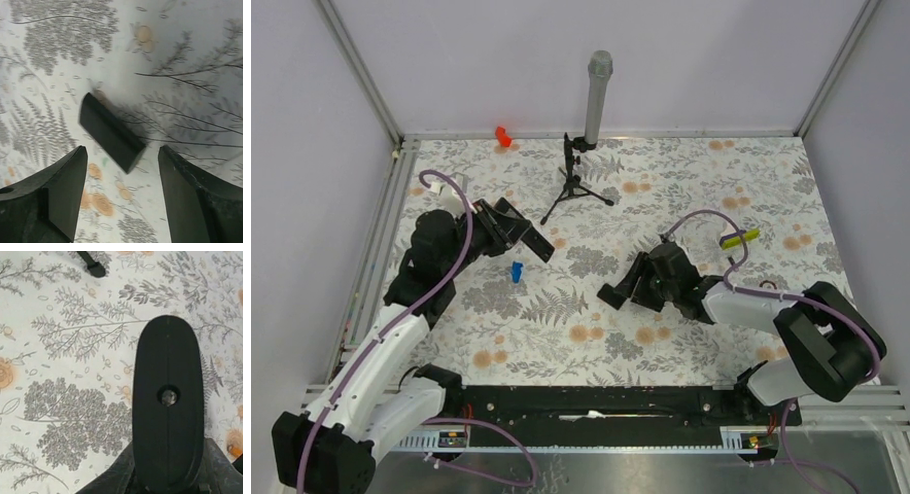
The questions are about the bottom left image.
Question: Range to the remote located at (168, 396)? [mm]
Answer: 86 millimetres

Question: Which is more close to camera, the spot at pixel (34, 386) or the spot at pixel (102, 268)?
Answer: the spot at pixel (34, 386)

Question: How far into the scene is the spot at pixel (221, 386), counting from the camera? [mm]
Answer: 558 millimetres

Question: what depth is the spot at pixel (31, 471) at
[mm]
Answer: 361 millimetres

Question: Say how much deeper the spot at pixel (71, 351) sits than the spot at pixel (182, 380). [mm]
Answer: 341 millimetres

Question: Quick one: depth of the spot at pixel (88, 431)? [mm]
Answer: 407 millimetres

